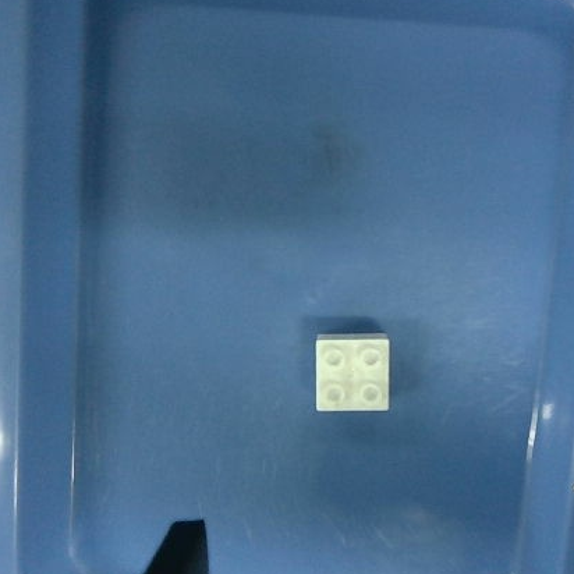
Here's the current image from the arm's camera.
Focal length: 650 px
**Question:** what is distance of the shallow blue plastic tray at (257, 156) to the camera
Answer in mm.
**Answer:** about 292 mm

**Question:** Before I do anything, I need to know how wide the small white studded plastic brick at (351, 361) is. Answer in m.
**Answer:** about 0.031 m

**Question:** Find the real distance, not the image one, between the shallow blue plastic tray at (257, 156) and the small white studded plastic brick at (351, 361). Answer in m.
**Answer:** about 0.102 m

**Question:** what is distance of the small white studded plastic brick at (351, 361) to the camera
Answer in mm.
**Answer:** about 282 mm

